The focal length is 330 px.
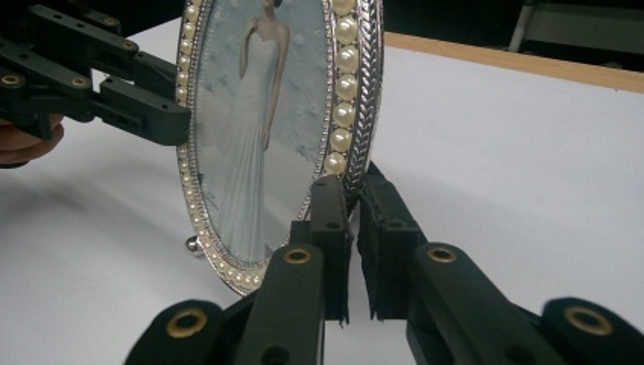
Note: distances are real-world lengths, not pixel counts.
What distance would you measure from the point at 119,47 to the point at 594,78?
452 mm

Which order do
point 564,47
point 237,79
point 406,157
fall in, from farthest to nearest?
point 564,47 → point 406,157 → point 237,79

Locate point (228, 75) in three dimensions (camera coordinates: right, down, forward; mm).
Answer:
(-47, -54, 167)

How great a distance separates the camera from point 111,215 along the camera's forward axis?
0.233m

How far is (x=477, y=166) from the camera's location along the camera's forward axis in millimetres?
250

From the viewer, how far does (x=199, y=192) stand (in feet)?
0.614

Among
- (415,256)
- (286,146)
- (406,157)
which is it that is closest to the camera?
(415,256)

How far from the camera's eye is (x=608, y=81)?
35.3 cm

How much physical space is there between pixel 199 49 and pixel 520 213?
0.218m

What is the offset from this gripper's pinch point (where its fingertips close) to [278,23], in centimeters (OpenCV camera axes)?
(-2.6, -7.0, 1.9)

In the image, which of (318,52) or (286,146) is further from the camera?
(286,146)

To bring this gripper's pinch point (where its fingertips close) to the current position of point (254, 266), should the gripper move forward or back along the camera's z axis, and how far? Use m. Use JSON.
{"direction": "forward", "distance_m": 0.046}

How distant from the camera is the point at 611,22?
1.338 meters

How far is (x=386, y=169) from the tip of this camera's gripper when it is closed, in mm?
147

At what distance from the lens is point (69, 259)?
20.7cm

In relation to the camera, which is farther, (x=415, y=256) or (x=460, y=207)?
(x=460, y=207)

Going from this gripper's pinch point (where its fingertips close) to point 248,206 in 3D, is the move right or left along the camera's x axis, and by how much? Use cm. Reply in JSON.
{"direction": "left", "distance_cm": 4.5}

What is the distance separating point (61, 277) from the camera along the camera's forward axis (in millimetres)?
197

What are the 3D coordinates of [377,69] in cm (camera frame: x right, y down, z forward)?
(1.6, -3.3, 9.6)

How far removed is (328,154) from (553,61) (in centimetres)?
43.1

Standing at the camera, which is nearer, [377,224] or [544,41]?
[377,224]

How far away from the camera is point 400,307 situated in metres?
0.079

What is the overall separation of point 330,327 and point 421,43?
16.01 inches

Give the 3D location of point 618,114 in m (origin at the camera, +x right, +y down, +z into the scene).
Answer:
(0.262, -0.059, 0.289)

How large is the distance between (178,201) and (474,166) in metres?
0.222

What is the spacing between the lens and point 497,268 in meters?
0.187

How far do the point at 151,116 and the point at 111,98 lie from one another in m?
0.021
